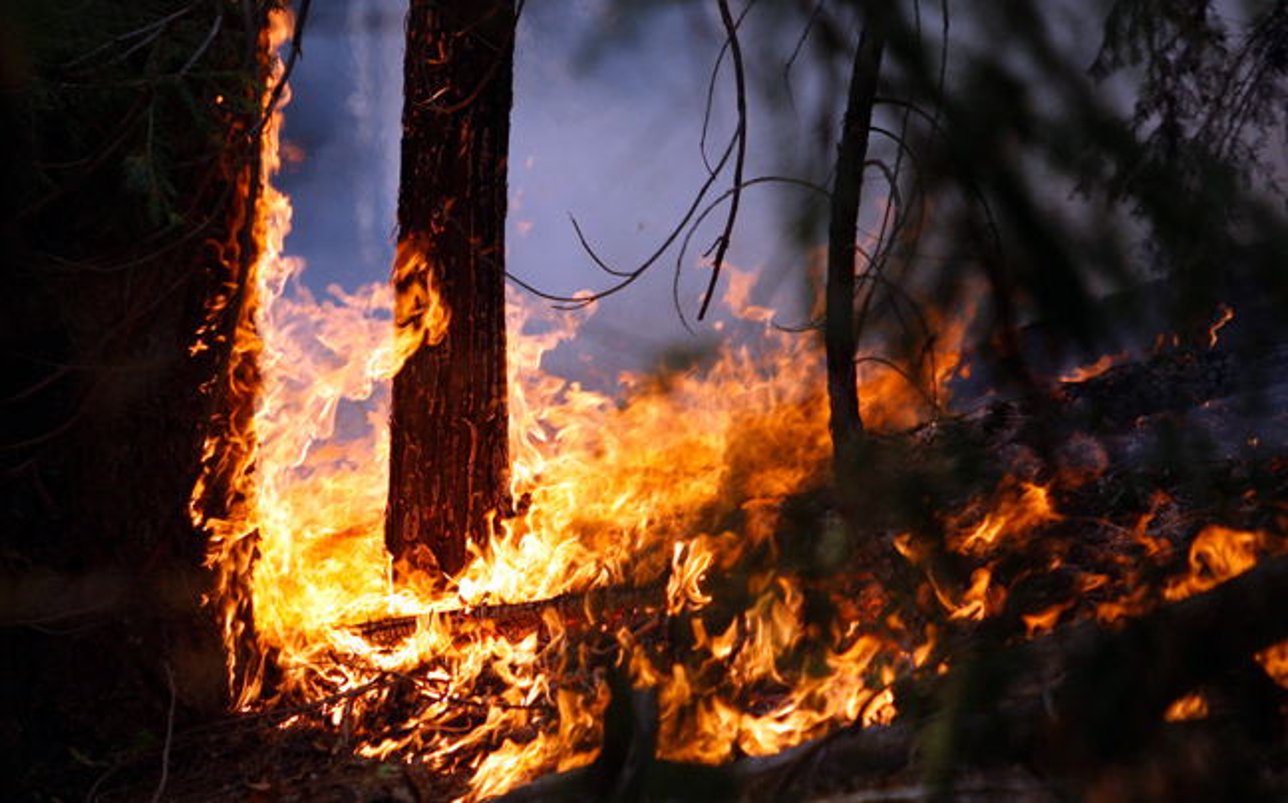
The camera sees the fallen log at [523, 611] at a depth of 318.1 cm.
